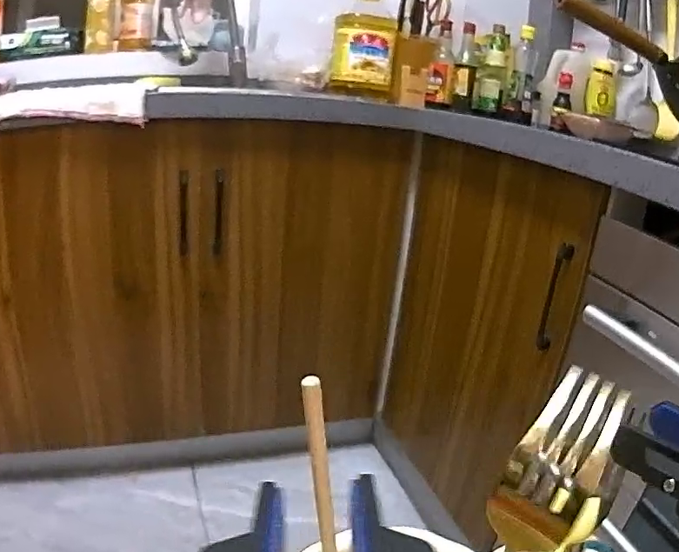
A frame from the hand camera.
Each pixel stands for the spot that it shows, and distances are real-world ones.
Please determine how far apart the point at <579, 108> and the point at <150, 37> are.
About 110.1 cm.
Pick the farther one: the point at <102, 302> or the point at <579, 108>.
The point at <579, 108>.
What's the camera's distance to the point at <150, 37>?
About 129.1 cm.
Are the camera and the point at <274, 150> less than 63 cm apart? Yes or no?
No.
